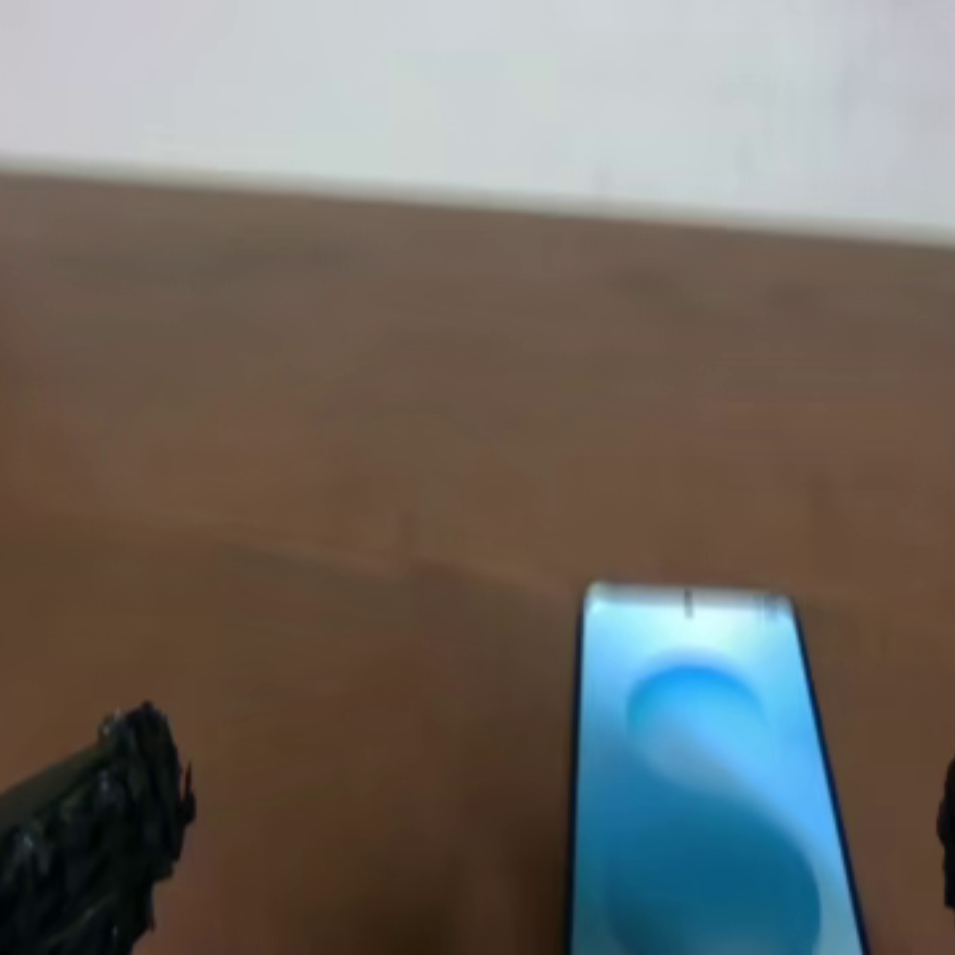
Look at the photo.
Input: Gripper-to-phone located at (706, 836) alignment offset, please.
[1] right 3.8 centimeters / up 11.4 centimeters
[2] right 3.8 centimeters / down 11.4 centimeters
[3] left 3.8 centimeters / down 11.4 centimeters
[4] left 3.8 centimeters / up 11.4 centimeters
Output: 2
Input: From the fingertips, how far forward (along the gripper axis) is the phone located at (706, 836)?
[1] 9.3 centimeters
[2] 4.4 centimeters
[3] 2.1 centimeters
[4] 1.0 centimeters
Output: 1
